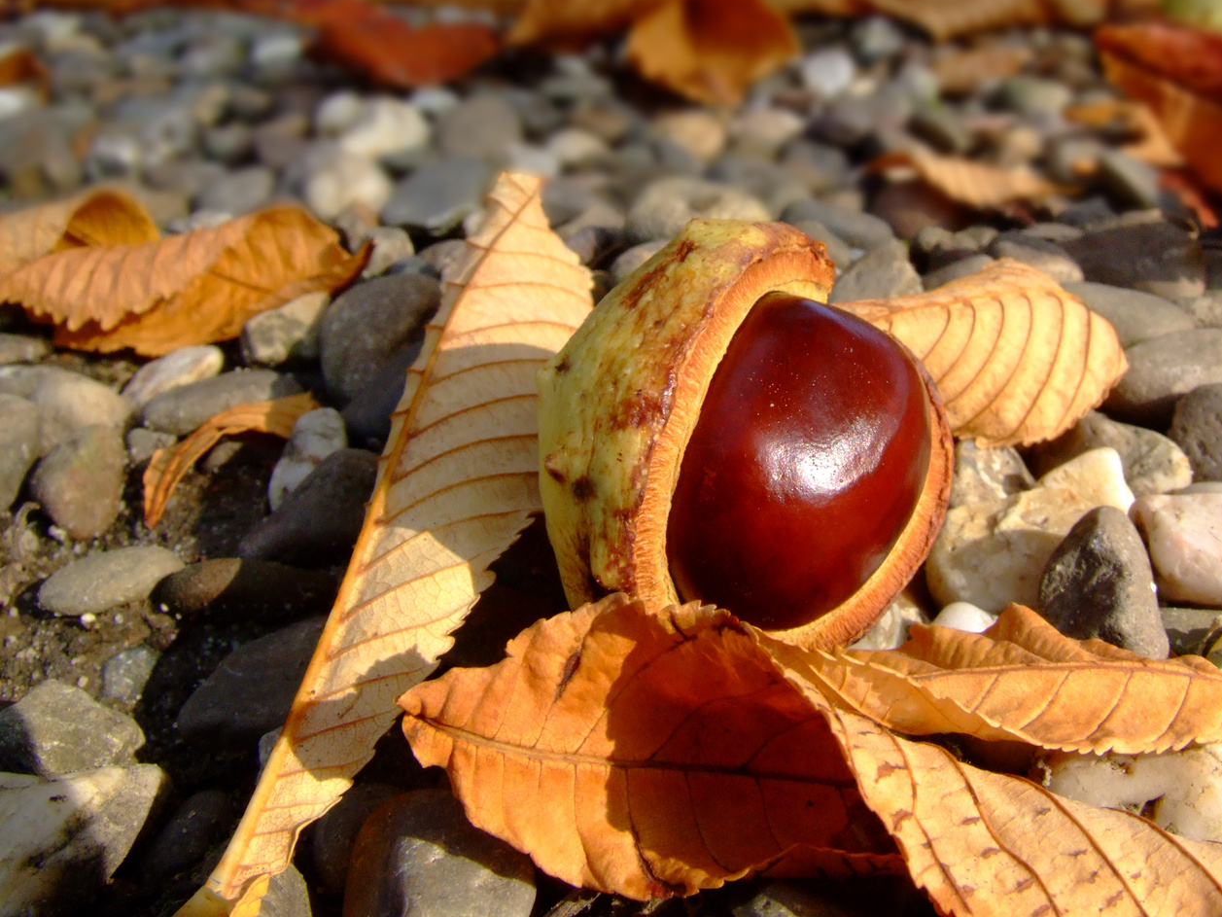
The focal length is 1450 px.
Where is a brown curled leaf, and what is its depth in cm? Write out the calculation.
Position in the image: (420, 524)
Edges: (252, 904), (539, 187)
Apparent span = sqrt((539 - 252)^2 + (904 - 187)^2) = 772 px
Real span: about 9.8 cm
Depth = focal length * real span / apparent span = 1450 * 9.8 / 772 = 18.4 cm
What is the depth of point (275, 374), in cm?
23.9
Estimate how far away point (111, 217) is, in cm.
25.3
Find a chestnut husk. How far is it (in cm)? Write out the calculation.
Position in the image: (659, 408)
Edges: (665, 246), (778, 636)
Apparent span = sqrt((778 - 665)^2 + (636 - 246)^2) = 406 px
Real span: about 4.8 cm
Depth = focal length * real span / apparent span = 1450 * 4.8 / 406 = 17.1 cm
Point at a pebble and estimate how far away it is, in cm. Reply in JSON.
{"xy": [1168, 793], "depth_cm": 16.8}
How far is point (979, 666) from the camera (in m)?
0.169
